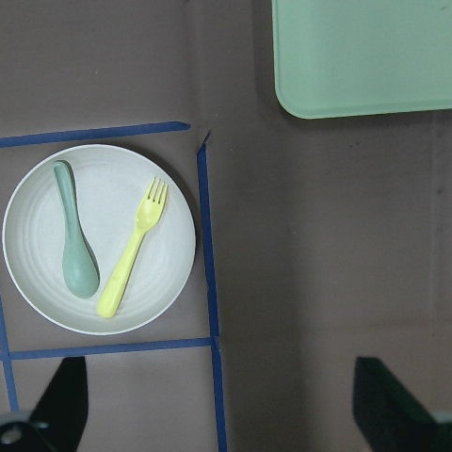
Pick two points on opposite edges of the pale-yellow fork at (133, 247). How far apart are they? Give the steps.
Physical span ~ 16.3 cm
Opposite edges: (105, 317), (162, 180)
Apparent span = sqrt((162 - 105)**2 + (317 - 180)**2) = 148 px
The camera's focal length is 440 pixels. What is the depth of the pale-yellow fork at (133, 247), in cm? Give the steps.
Distance from the camera = focal length * physical span / apparent span = 440 * 16.3 / 148 = 48.5 cm
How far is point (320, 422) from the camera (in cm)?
51.3
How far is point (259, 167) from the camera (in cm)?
46.6
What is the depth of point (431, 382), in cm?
50.2
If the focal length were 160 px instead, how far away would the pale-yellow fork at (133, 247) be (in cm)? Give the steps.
Distance from the camera = focal length * physical span / apparent span = 160 * 16.3 / 148 = 17.6 cm
